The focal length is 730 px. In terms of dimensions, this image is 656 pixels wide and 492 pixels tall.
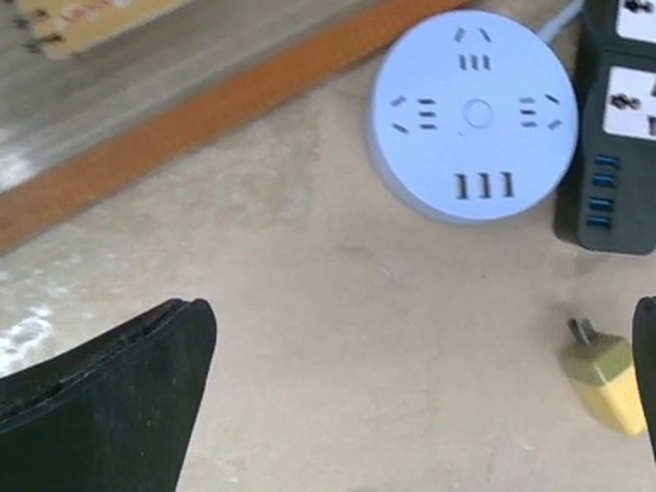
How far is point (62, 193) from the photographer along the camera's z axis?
348 millimetres

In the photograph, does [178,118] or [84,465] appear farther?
[178,118]

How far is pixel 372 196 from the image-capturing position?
38.3cm

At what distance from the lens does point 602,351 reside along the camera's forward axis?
359 millimetres

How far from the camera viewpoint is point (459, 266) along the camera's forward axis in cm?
38.5

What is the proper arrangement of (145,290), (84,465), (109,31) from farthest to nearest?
(145,290), (109,31), (84,465)

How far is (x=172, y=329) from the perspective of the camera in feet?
0.440

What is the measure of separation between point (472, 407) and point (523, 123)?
5.92 inches

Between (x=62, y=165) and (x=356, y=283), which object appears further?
(x=356, y=283)

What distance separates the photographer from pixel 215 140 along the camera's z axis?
37.7cm

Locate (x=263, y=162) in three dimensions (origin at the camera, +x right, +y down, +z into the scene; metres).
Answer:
(-0.031, -0.042, 0.379)

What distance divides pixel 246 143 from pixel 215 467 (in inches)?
6.19

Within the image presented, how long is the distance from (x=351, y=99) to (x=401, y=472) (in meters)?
0.193

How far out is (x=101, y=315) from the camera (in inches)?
14.56

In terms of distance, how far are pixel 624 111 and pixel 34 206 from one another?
0.921 feet

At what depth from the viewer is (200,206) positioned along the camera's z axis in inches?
14.79

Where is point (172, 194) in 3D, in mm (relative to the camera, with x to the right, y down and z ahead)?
(-74, -26, 375)

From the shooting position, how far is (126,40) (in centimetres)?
37.4

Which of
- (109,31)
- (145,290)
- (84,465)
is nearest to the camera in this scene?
(84,465)

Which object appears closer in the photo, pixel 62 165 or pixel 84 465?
pixel 84 465

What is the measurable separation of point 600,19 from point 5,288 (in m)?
0.312

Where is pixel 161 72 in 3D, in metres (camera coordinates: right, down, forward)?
(-0.081, -0.086, 0.375)

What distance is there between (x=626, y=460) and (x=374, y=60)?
25.8 cm
